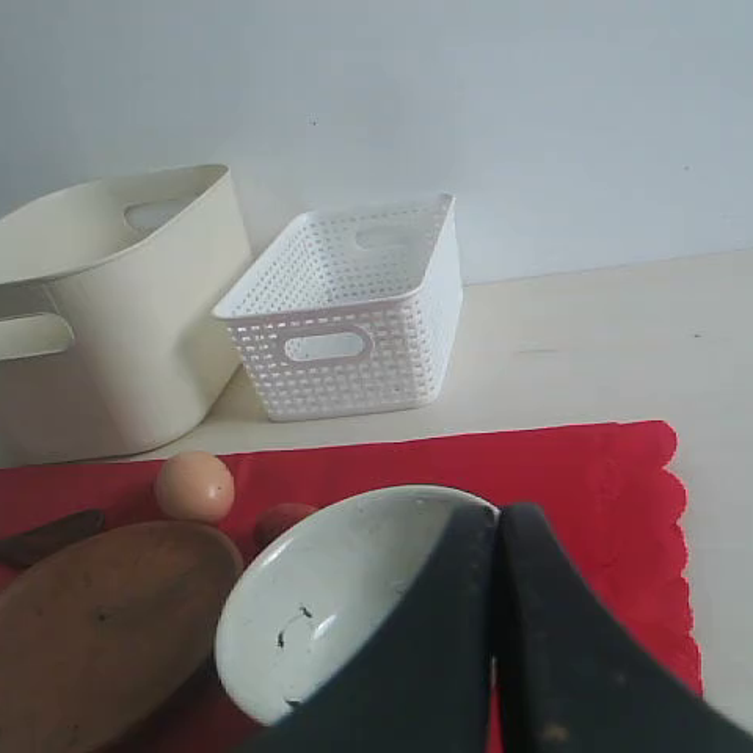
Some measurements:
Q1. Relative to the gripper, how far over to the left or right is the white lattice basket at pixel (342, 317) (centimeters)? Return JSON. Positive means left.
A1. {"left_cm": 9.2}

Q2. L/R offset to the brown egg at pixel (192, 487) from the tips (centimeters)? Return JSON. Positive means left.
A2. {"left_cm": 16.5}

Q3. Which side of the fingers is the round brown plate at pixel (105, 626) on, and how far over (centimeters)? Return JSON. Use signs: + is left.
A3. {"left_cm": 18.7}

Q4. remaining fingertip advance to the round brown plate (centimeters)? Return JSON.
A4. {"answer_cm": 21.3}

Q5. In the direction the fingers point, how far is the white lattice basket ahead of the jaws (centimeters)? Return JSON.
A5. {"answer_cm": 37.4}

